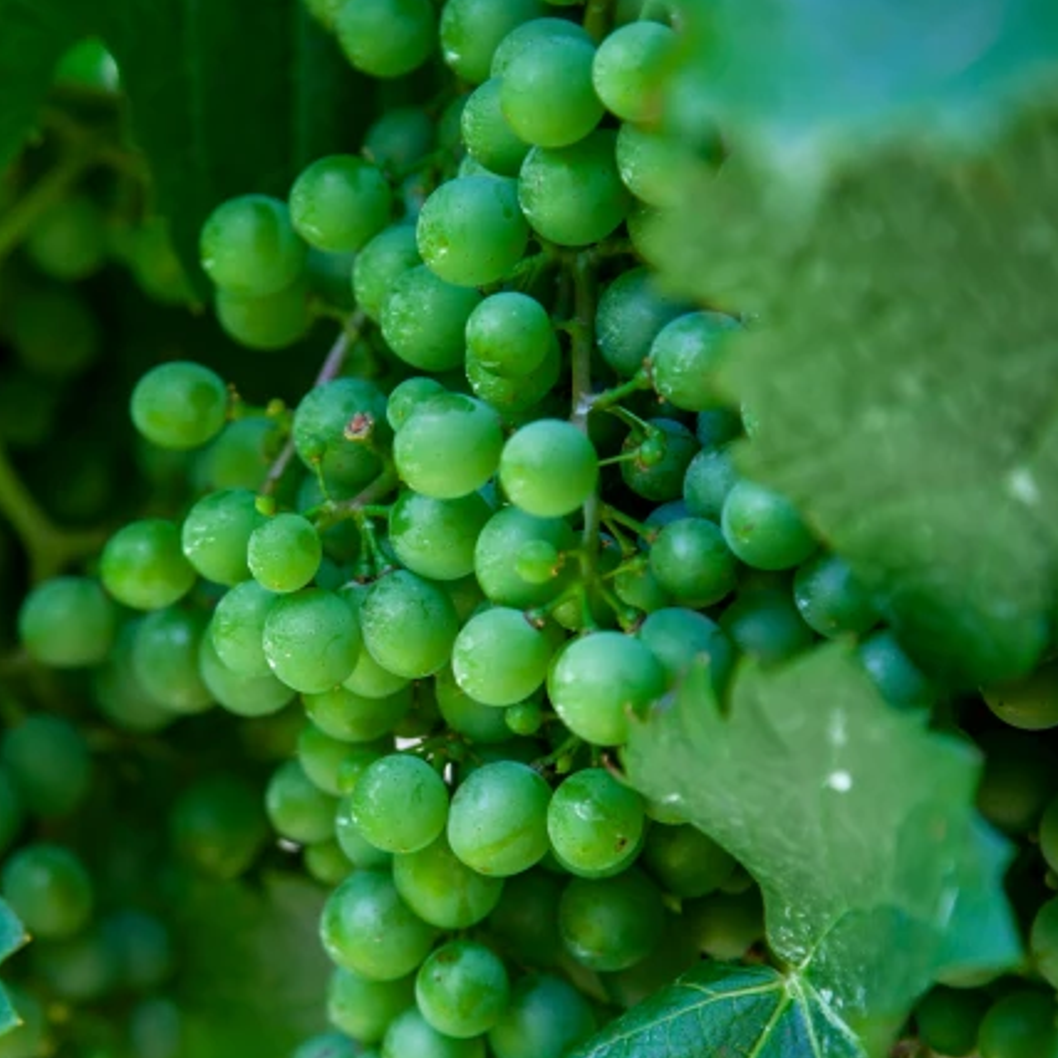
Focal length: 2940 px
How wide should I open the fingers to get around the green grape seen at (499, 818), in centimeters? That'd be about 1 cm.
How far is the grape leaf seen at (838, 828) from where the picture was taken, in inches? Its depth is about 11 in.
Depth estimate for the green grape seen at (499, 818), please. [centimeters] The camera is 30 cm from the green grape seen at (499, 818).
